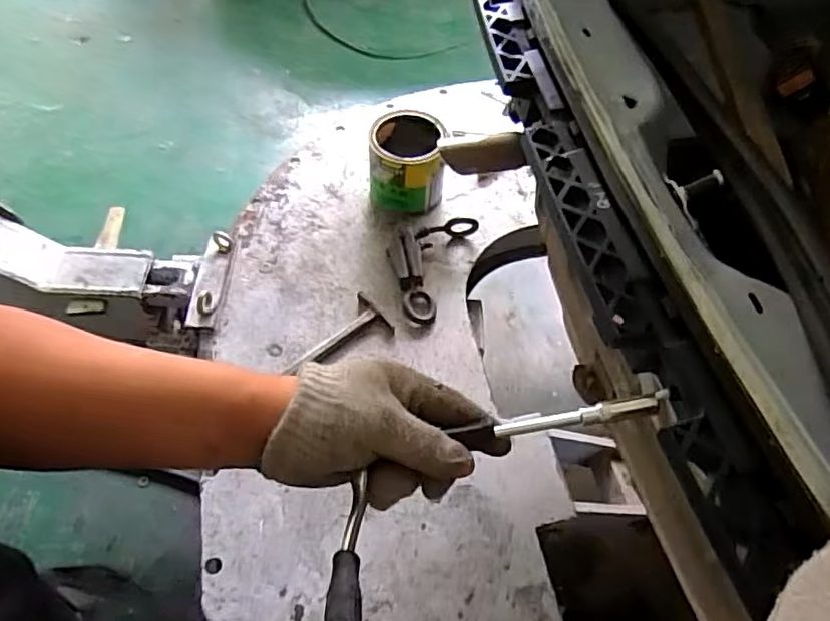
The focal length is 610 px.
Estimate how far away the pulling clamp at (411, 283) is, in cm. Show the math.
Opposite edges: (400, 229), (422, 325)
Actual size ≈ 18.9 cm
Apparent size = sqrt((422 - 400)^2 + (325 - 229)^2) = 98 px
Distance = focal length * actual size / apparent size = 610 * 18.9 / 98 = 117.6 cm
